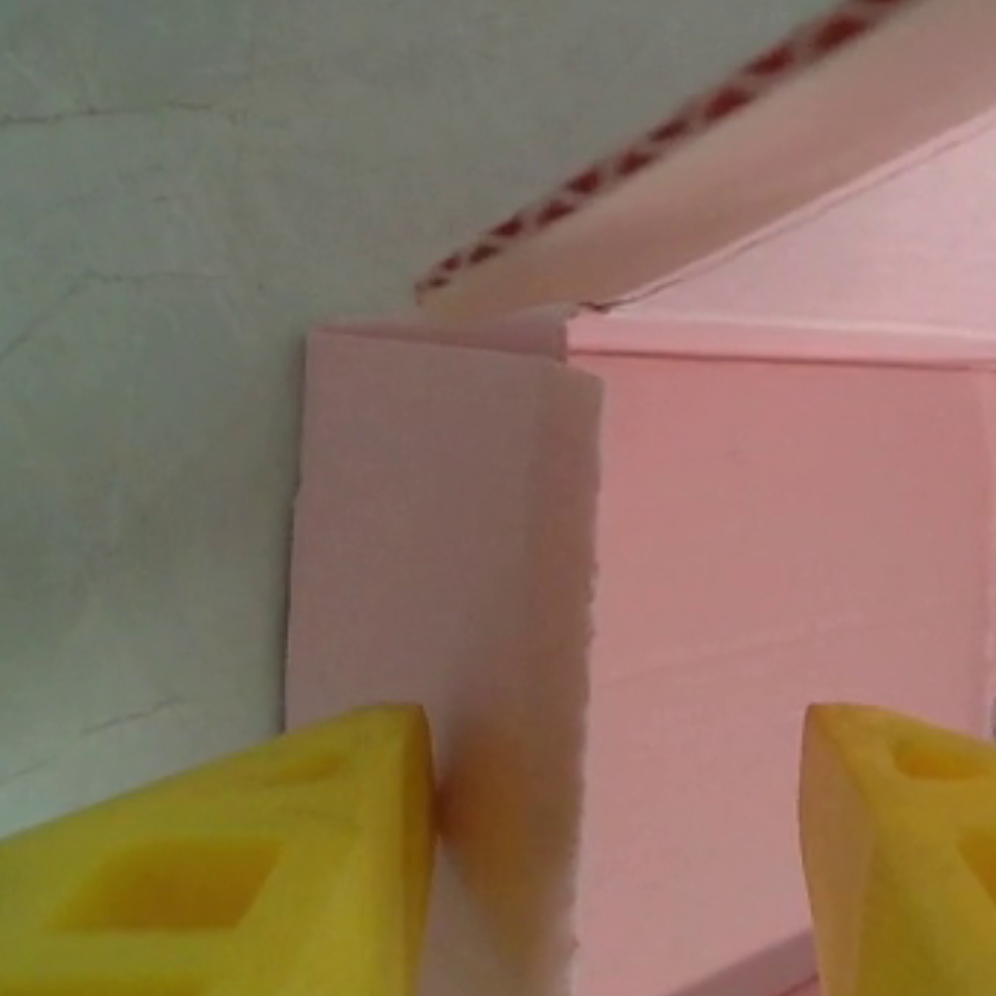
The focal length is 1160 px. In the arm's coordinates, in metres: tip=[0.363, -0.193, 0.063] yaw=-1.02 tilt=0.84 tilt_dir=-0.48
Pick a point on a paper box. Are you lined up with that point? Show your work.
Paper box: pixel (847, 395)
Where the gripper would land if it went straight down: (343, 647)
Offset right in the picture ≈ 0.069 m
Offset up in the picture ≈ 0.022 m
Picture right, in the arm's axes = (cos(yaw), sin(yaw)) = (cos(-1.02), sin(-1.02)) = (0.523, -0.852)
Picture up, in the arm's axes = (-sin(yaw), cos(yaw)) = (0.852, 0.523)
Move = offset right · picture right + offset up · picture up = 0.069 · (0.523, -0.852) + 0.022 · (0.852, 0.523) = (0.055, -0.047) m
Goal = tip + move = (0.363, -0.193) + (0.055, -0.047) = (0.418, -0.240) m
Length of the move = √(0.055² + (-0.047)²) = 0.072 m
Lined up (within 0.02 m)? 0.072 ≥ 0.02, so no
